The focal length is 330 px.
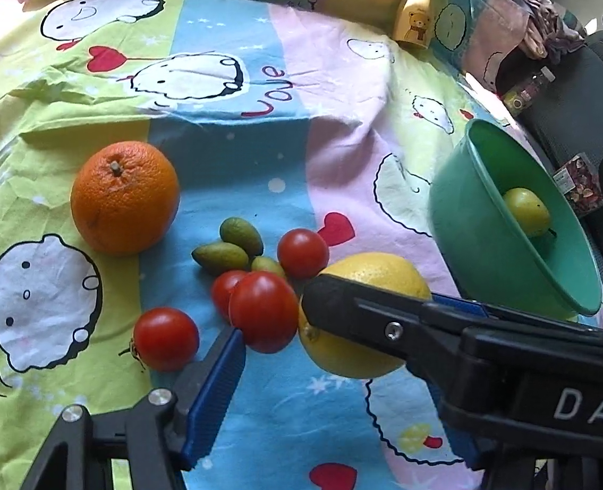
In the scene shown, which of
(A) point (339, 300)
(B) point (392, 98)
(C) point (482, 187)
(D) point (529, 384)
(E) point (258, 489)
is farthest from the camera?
(B) point (392, 98)

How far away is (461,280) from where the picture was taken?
219mm

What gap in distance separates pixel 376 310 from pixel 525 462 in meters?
0.06

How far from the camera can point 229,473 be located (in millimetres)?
130

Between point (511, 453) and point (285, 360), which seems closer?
point (511, 453)

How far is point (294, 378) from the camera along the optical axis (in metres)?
0.17

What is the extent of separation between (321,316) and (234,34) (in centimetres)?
34.5

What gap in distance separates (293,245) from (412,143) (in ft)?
0.67

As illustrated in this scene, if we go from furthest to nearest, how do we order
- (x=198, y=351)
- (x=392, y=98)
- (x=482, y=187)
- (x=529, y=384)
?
(x=392, y=98) → (x=482, y=187) → (x=198, y=351) → (x=529, y=384)

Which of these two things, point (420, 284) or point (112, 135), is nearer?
point (420, 284)

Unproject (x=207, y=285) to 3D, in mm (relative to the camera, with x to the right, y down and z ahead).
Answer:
(-55, 23, 183)

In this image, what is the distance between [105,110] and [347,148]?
0.19 meters

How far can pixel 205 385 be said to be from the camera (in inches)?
3.14

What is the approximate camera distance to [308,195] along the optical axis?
0.24 metres

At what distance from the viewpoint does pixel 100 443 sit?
58 mm

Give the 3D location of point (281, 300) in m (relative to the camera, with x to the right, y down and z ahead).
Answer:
(-0.008, 0.021, 0.124)

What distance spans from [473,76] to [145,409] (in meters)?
0.83

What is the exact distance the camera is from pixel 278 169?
0.790 ft

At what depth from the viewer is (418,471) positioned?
0.485 ft

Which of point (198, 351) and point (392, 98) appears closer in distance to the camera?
point (198, 351)

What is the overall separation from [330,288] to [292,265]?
8.7 cm

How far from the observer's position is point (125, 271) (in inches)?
6.67

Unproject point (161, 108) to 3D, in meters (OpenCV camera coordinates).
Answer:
(-0.098, -0.093, 0.195)
